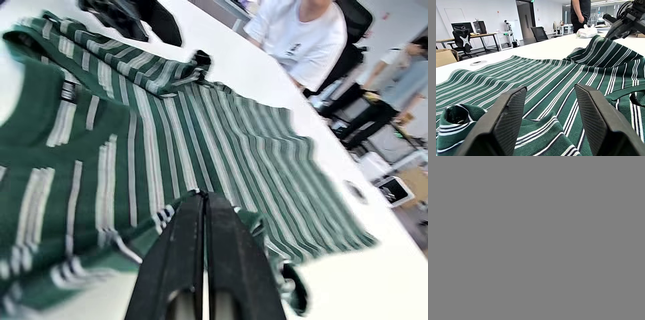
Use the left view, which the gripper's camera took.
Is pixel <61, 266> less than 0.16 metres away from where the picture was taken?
Yep.
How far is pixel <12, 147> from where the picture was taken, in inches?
5.1
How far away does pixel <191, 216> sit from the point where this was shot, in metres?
0.075
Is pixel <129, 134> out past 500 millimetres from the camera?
Nope.
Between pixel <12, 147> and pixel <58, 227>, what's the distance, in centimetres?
6.2
